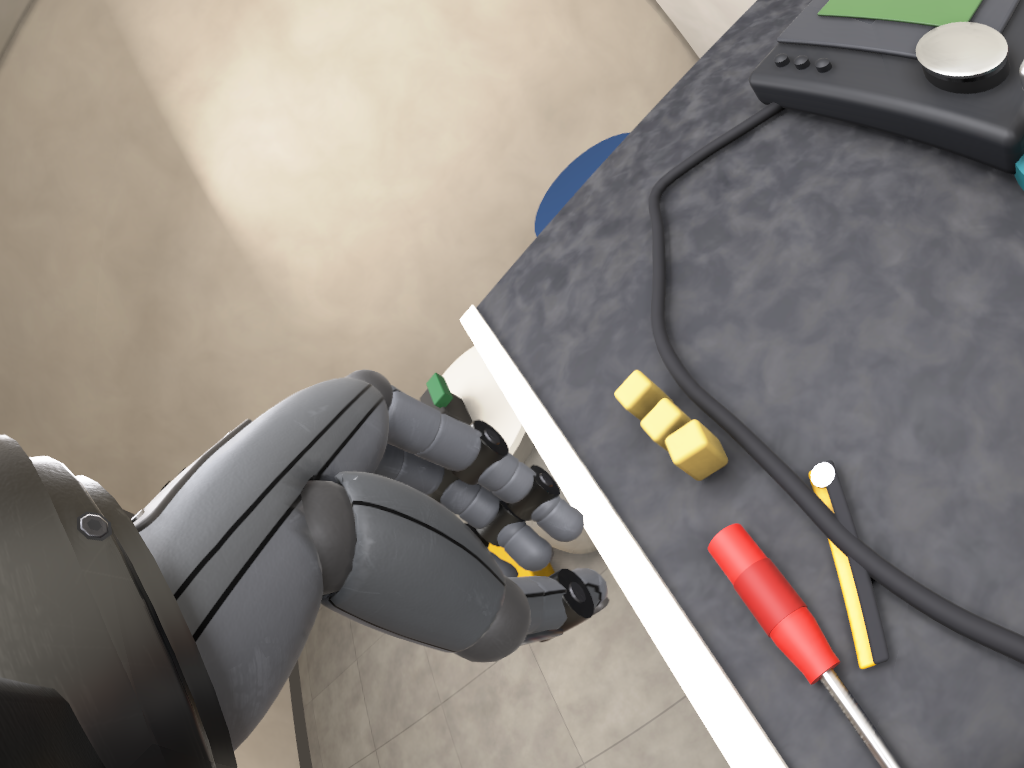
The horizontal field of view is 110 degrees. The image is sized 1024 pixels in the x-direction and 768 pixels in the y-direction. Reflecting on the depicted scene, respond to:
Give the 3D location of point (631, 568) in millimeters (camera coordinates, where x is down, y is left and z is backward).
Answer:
(163, -106, -444)

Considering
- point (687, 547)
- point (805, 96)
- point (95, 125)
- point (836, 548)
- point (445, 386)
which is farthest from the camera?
point (95, 125)

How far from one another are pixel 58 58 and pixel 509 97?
1847mm

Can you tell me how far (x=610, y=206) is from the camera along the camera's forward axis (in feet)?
2.44

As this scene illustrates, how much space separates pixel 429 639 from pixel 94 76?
7.556ft

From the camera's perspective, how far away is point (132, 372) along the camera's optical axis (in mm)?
1962

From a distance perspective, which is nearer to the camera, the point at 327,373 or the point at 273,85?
the point at 273,85

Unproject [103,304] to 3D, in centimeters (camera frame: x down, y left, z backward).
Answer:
(-33.5, 172.4, -176.8)

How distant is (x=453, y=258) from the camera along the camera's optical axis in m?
2.24

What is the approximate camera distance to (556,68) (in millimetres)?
1930

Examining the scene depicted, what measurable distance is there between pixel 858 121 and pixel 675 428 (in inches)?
16.10

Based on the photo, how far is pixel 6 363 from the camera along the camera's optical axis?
1670 millimetres

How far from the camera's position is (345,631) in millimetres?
2225

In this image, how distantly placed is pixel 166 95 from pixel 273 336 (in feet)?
3.66

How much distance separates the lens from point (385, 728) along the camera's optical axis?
1.74 meters

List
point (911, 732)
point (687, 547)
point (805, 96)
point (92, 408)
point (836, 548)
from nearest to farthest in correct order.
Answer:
point (911, 732)
point (836, 548)
point (687, 547)
point (805, 96)
point (92, 408)

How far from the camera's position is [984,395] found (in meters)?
0.28

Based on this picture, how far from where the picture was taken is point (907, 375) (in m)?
0.34

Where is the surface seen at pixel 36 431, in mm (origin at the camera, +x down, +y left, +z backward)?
(234, 2346, -1879)

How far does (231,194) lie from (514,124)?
3.839 ft

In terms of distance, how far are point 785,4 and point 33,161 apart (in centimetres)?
245.6

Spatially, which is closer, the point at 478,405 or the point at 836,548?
the point at 836,548

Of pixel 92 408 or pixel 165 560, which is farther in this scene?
pixel 92 408
